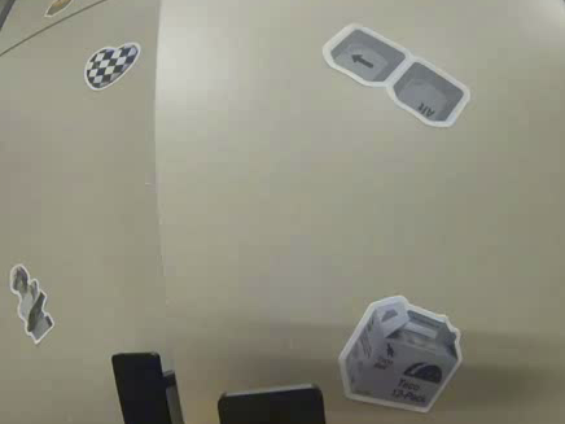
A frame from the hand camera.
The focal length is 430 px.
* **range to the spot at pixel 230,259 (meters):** 0.15
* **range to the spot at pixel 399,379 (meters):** 0.14
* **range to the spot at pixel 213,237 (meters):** 0.15
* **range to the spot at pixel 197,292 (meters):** 0.15
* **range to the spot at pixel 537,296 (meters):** 0.14
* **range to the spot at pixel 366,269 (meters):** 0.14
